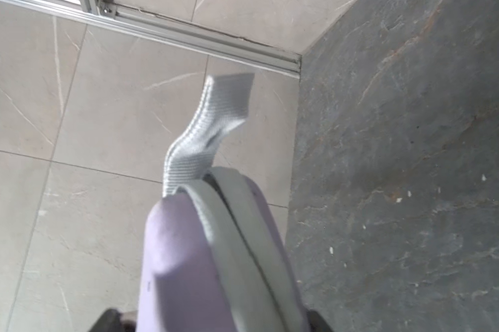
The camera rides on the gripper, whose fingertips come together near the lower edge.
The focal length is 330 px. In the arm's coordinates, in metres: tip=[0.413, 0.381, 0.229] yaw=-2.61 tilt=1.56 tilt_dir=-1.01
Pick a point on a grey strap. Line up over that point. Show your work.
Grey strap: at (208, 124)
Where the gripper would land: right of the picture
Offset right in the picture ≈ 0.049 m, after correcting for the viewing angle (in raw pixels, the point is left of the landing spot)
Offset up in the picture ≈ 0.018 m
Picture right, in the arm's axes = (cos(yaw), sin(yaw)) = (cos(-2.61), sin(-2.61)) = (-0.862, -0.507)
Picture up, in the arm's axes = (-sin(yaw), cos(yaw)) = (0.507, -0.862)
Move = offset right × picture right + offset up × picture up = 0.049 × (-0.862, -0.507) + 0.018 × (0.507, -0.862) = (-0.033, -0.040) m
New position = tip + move = (0.413, 0.381) + (-0.033, -0.040) = (0.380, 0.341) m
Length of the move = √((-0.033)² + (-0.040)²) = 0.052 m
Lined up before moving (within 0.02 m)? 0.052 ≥ 0.02, so no
